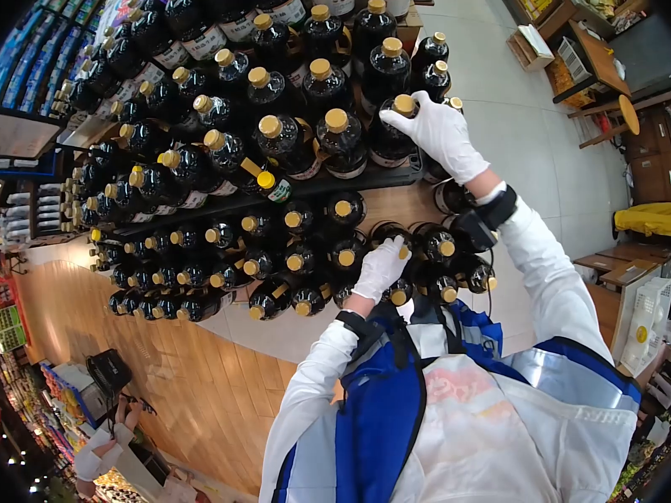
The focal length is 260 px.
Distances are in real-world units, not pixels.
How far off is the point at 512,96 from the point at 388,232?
1999 millimetres

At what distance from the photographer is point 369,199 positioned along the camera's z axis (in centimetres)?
82.6

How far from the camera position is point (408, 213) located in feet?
2.644

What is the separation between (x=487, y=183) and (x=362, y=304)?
0.308m

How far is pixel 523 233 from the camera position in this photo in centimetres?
27.7

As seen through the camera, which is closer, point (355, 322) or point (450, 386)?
point (450, 386)

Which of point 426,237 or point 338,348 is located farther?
point 426,237

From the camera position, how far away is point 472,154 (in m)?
0.296

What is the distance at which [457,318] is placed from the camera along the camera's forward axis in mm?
474

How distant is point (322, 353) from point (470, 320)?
11.98 inches

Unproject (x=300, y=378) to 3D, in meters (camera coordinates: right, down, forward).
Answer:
(-0.058, 0.207, 0.382)

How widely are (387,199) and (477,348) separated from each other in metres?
0.546

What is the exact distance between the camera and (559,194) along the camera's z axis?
142.2cm

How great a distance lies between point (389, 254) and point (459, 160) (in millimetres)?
256

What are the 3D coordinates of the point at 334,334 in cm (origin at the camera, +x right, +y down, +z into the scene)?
(-0.2, 14.8, 44.6)

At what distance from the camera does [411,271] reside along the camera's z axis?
73.1cm

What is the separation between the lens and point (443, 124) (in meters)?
0.301

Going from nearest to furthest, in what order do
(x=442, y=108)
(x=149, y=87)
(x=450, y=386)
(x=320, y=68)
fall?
(x=450, y=386), (x=442, y=108), (x=320, y=68), (x=149, y=87)

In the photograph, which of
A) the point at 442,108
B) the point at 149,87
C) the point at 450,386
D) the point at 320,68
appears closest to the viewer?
the point at 450,386

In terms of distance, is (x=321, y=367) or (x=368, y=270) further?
(x=368, y=270)

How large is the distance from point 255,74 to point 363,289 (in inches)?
17.93

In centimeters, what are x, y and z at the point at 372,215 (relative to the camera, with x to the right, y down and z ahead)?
(12.0, -11.8, 82.8)

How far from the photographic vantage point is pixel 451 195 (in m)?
0.649
